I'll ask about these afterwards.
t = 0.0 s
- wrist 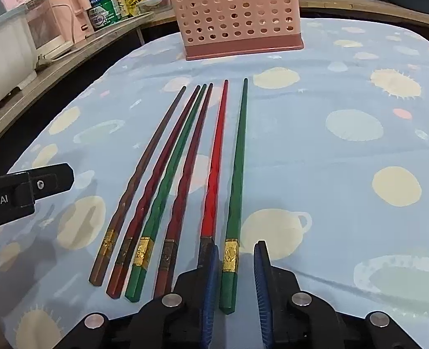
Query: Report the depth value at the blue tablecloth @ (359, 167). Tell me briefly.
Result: 0.152 metres from the camera.
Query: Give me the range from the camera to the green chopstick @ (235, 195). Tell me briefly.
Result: About 0.160 metres from the camera.
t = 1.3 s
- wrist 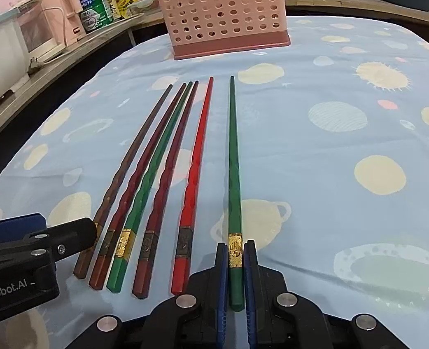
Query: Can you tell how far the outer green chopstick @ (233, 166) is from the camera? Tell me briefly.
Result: That's 0.171 metres.
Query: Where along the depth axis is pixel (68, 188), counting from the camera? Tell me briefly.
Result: The depth is 0.208 metres.
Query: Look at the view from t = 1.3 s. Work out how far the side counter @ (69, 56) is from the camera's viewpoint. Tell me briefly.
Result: Roughly 0.440 metres.
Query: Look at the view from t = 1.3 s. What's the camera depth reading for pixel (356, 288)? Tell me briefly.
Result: Roughly 0.097 metres.
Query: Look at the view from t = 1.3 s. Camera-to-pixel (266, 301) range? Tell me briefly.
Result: Depth: 0.073 metres.
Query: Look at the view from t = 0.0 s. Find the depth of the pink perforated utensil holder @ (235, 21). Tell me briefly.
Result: Somewhere near 0.316 metres.
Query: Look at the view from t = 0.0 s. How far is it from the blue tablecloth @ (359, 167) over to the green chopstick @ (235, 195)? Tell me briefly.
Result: It comes to 0.086 metres.
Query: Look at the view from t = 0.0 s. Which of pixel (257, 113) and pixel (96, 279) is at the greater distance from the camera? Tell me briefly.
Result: Pixel (257, 113).
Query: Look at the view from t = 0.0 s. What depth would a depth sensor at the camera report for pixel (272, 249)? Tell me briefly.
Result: 0.129 metres, roughly.
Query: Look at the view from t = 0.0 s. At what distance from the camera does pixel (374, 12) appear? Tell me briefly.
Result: Close to 0.456 metres.
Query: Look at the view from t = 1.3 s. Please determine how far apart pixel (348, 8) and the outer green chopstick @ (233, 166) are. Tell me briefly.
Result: Approximately 0.619 metres.
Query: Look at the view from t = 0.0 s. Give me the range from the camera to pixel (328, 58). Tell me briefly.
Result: It's 0.281 metres away.
